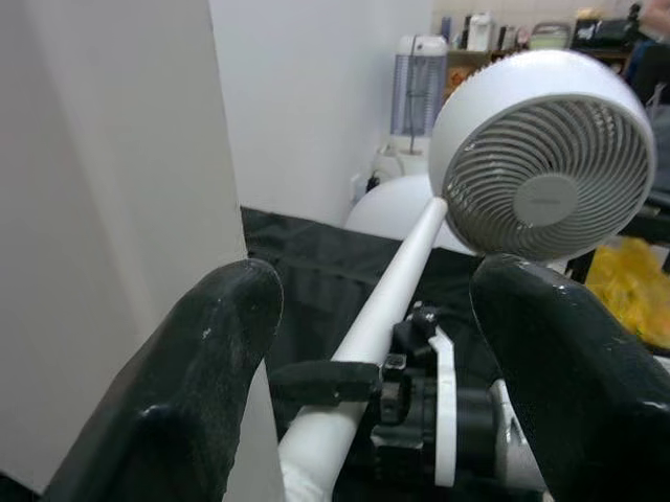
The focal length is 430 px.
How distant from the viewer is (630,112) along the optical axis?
0.456 metres

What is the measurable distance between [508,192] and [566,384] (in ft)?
1.671

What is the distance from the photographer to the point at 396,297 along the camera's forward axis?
1.106 ft

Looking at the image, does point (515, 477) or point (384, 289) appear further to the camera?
point (384, 289)

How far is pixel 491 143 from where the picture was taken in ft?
1.620

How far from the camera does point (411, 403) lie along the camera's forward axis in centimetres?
24.7

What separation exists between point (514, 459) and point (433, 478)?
46 millimetres

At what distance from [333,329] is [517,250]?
33.8 cm

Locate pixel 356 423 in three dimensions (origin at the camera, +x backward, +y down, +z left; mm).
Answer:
(-248, 102, -10)

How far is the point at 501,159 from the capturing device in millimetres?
504

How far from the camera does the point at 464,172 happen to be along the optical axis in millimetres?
523

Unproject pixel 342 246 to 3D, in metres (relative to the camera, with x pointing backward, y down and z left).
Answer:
(-0.545, -0.002, -0.004)

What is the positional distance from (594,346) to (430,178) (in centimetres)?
52.4

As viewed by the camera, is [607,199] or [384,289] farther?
[607,199]

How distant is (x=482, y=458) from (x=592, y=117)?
39.4 cm

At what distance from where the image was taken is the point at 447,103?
546 millimetres

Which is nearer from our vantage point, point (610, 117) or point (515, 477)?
point (515, 477)

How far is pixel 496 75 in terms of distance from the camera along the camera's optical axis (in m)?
0.497

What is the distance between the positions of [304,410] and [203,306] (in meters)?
0.197

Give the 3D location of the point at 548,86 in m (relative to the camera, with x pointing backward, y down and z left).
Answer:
(-0.456, -0.173, -0.223)

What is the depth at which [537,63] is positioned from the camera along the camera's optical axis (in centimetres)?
48.1

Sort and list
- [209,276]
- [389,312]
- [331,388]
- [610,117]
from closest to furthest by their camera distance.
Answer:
1. [209,276]
2. [331,388]
3. [389,312]
4. [610,117]

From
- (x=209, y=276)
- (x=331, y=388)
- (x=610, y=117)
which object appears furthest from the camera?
(x=610, y=117)
